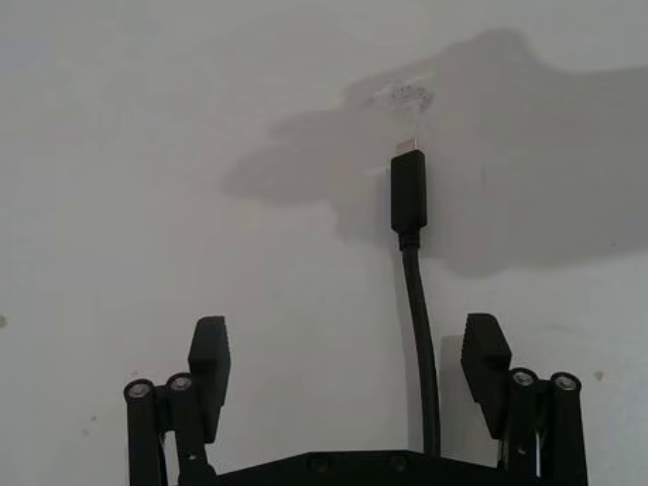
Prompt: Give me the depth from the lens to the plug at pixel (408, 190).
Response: 20.3 cm from the camera.

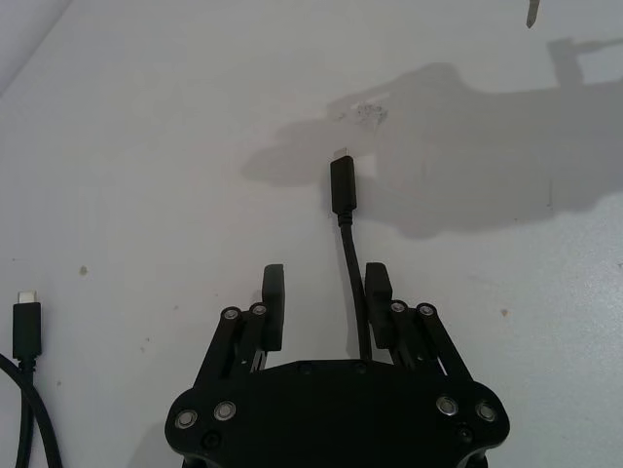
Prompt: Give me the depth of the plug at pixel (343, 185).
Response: 19.8 cm from the camera.

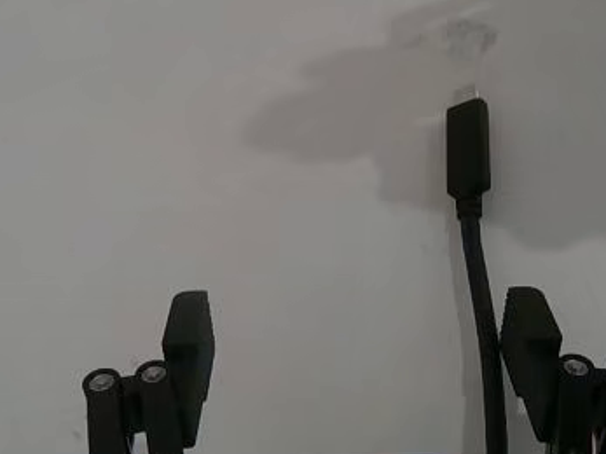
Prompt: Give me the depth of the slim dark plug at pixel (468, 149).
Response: 20.4 cm from the camera.

